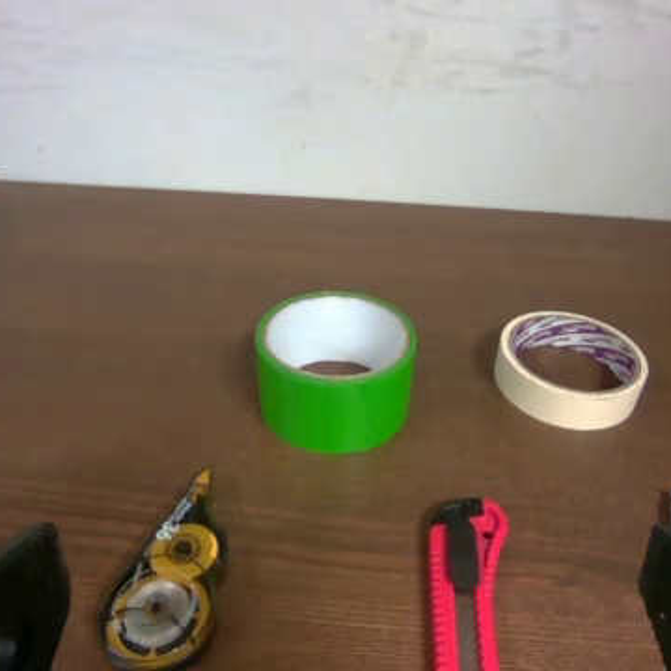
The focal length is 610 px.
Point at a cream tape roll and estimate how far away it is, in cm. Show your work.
Pixel: (575, 409)
Endpoints: (499, 353), (641, 388)
Size in the image = sqrt((641 - 499)^2 + (388 - 353)^2) = 146 px
True size ≈ 8.4 cm
Distance from the camera = focal length * true size / size in the image = 610 * 8.4 / 146 = 35.1 cm
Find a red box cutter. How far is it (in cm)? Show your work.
Pixel: (466, 537)
Endpoints: (431, 584), (492, 584)
Size in the image = 492 - 431 = 61 px
True size ≈ 2.7 cm
Distance from the camera = focal length * true size / size in the image = 610 * 2.7 / 61 = 27.0 cm
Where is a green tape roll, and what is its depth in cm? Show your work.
Pixel: (334, 412)
Endpoints: (260, 371), (412, 371)
Size in the image = 412 - 260 = 152 px
True size ≈ 8.1 cm
Distance from the camera = focal length * true size / size in the image = 610 * 8.1 / 152 = 32.5 cm
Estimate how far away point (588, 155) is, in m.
0.58
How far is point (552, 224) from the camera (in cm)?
59.1
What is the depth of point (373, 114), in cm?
56.8
